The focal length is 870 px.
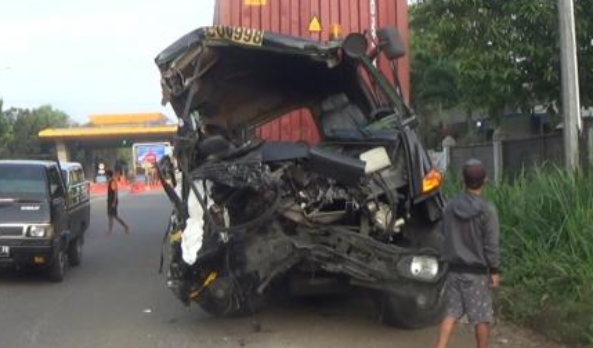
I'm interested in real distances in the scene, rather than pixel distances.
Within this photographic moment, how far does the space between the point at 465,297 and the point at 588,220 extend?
6.30ft

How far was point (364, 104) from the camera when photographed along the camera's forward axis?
28.8ft

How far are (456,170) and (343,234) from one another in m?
8.63

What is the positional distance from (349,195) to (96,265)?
7.51 metres

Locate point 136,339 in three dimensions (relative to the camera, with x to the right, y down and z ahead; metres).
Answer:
(-1.47, 1.52, 8.00)

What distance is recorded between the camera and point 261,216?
7325 millimetres

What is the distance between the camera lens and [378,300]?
8.56 m

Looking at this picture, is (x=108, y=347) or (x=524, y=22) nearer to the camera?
(x=108, y=347)

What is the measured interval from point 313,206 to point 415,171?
0.94m

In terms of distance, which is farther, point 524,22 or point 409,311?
point 524,22

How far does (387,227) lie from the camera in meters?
7.72

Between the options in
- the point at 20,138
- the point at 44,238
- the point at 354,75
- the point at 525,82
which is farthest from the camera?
the point at 20,138

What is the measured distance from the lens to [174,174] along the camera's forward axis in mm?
7904

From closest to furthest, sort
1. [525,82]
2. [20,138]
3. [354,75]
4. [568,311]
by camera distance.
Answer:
[568,311] → [354,75] → [525,82] → [20,138]

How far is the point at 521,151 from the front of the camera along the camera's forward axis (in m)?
14.5

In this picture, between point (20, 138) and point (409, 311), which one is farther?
point (20, 138)

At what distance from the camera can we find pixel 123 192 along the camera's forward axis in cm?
5133

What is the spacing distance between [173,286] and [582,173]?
4231 millimetres

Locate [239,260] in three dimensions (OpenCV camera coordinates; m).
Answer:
(-0.49, 0.75, 7.53)

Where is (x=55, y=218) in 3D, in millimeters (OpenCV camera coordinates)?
(-3199, 597, 11543)

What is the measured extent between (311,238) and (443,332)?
1.50m

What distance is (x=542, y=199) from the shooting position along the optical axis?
877 centimetres

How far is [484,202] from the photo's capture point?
654 cm
